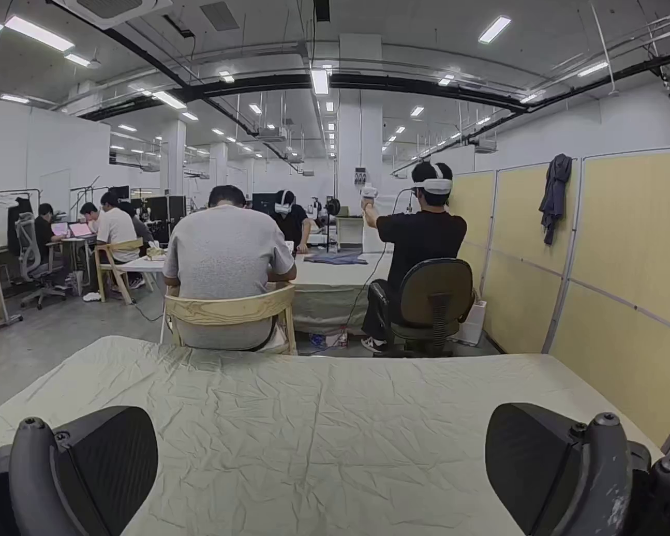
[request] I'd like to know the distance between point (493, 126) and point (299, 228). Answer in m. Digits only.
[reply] 7.27
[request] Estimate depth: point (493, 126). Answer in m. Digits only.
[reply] 7.07
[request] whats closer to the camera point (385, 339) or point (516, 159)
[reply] point (385, 339)
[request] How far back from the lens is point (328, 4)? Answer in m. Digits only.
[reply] 4.38
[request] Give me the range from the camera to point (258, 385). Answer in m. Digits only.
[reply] 0.86
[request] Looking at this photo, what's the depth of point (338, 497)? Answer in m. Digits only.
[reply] 0.48
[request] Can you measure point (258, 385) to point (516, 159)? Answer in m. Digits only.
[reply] 9.42
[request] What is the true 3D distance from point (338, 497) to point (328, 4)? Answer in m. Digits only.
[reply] 6.99
